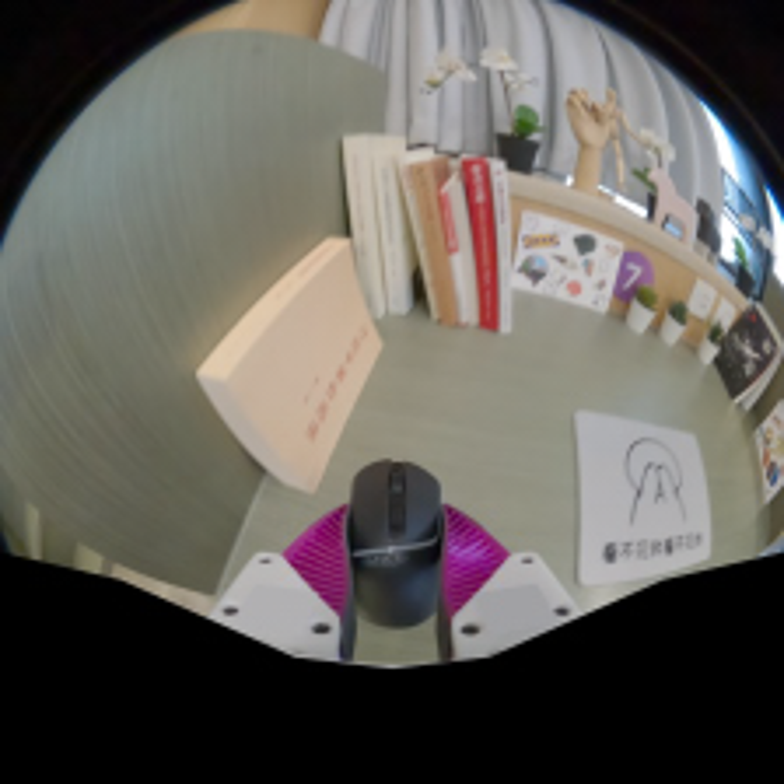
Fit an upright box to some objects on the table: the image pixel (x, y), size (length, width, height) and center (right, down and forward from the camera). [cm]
white book: [288, 376], [20.4, 5.5, 14.4], [-6.7, -2.8, 27.5] cm

